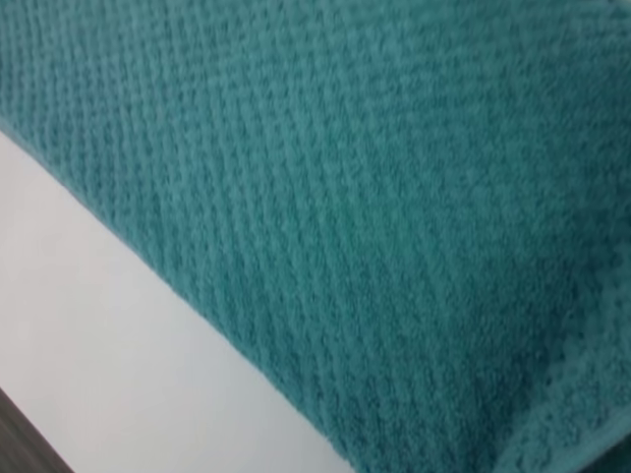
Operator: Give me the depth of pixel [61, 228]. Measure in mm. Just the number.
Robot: 281
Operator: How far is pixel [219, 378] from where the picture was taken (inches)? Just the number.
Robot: 10.3
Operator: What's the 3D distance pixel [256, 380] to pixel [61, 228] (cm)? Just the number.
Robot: 11.2
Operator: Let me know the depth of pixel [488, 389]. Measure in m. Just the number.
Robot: 0.209
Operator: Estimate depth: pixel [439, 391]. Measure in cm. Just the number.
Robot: 21.3
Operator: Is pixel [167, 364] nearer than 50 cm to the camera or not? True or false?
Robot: True.
